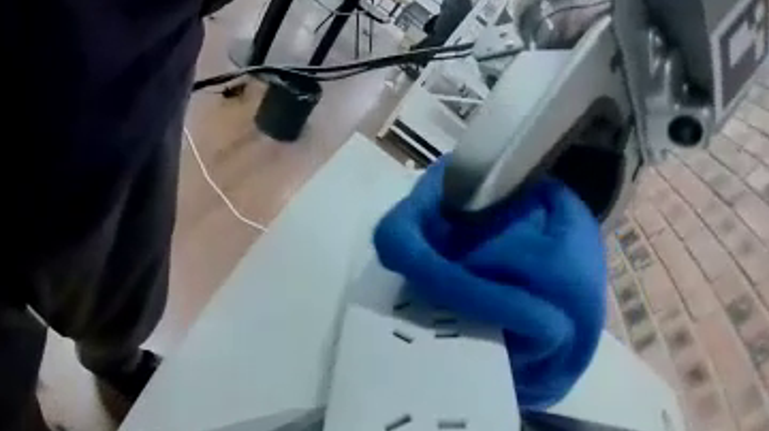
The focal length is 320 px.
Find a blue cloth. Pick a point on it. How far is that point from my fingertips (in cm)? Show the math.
Where the fingertips would meet: at (404, 398), depth ≈ 10.7 cm
Blue cloth: at (524, 265), depth ≈ 10.3 cm
Forward = object depth - fingertip depth = 10.3 - 10.7 = -0.4 cm
Right of the fingertips ≈ 4.0 cm
Down from the fingertips ≈ -4.7 cm
Straight-line distance = √(forward² + right² + down²) = √((-0.4)² + 4.0² + (-4.7)²) = 6.2 cm
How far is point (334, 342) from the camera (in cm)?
13.8
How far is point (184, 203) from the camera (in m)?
0.87
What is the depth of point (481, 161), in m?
0.10
